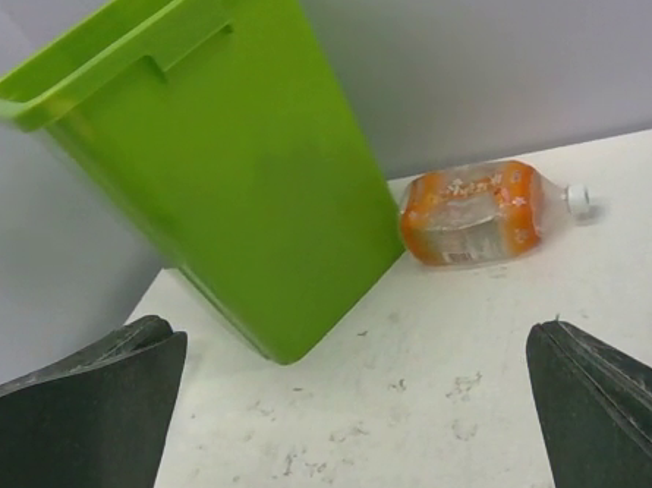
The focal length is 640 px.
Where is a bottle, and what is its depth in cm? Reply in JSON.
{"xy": [484, 211], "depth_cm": 65.8}
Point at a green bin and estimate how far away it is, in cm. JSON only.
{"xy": [180, 94], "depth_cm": 54.4}
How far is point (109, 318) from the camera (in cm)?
99.3
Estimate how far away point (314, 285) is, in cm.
69.7
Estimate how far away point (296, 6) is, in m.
0.60
